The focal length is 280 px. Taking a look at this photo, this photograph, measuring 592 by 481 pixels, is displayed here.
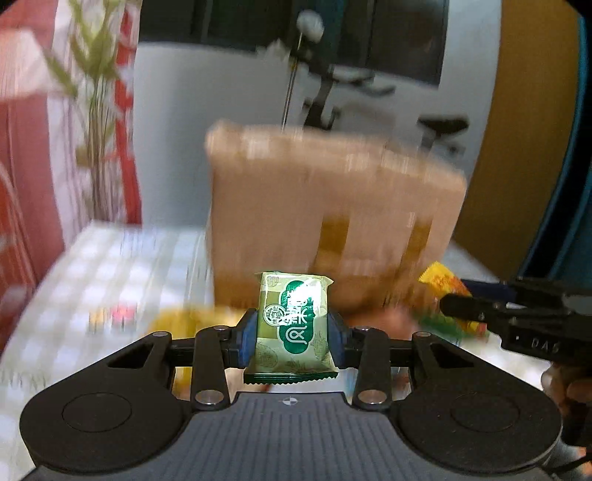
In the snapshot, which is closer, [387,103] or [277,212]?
[277,212]

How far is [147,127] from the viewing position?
965 millimetres

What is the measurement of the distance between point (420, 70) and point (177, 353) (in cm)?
167.6

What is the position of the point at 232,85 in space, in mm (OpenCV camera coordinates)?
(-310, -862, 1242)

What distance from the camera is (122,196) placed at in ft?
2.228

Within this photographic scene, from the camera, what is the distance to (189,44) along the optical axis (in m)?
1.004

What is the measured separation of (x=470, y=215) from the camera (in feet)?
2.587

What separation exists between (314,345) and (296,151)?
0.524ft

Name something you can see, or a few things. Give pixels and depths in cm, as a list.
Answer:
- tan paper bag [333,207]: 25.8 cm
- white checked cloth [111,273]: 38.3 cm
- green snack packet [294,326]: 13.7 cm

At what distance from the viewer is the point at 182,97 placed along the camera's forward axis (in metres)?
1.041

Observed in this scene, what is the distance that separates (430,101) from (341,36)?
0.820m

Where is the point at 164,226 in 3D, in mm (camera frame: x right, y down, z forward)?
(-637, -120, 1275)

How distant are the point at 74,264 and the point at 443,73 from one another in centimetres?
165.7

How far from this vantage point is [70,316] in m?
0.290

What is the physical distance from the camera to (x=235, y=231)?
256 mm

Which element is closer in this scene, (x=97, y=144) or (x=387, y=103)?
(x=97, y=144)

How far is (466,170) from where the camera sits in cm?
118.2

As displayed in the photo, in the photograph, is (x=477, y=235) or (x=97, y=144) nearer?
(x=97, y=144)
